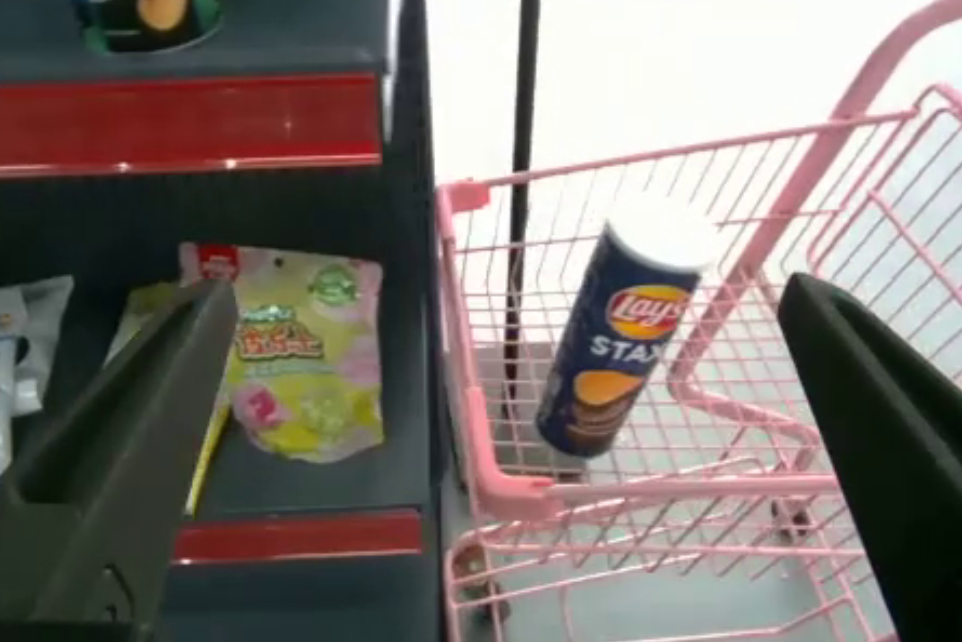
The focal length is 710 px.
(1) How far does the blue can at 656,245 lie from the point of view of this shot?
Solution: 0.424 m.
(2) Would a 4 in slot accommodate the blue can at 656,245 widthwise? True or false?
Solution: True.
